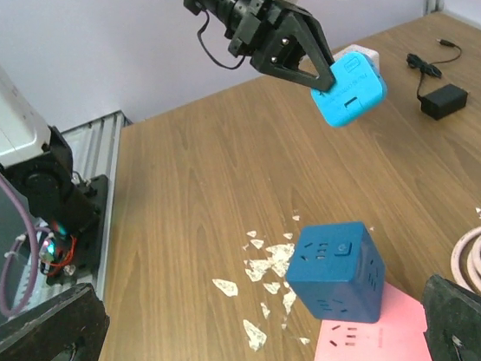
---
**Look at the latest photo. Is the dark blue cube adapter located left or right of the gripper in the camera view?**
right

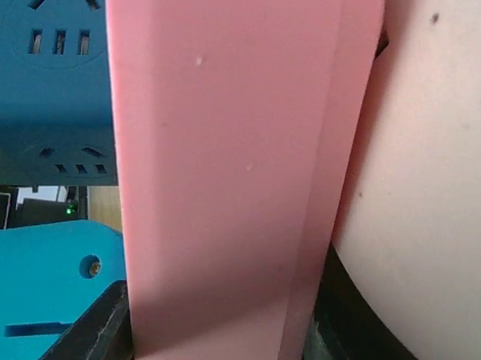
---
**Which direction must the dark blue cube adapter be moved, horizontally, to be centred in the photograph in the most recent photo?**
right

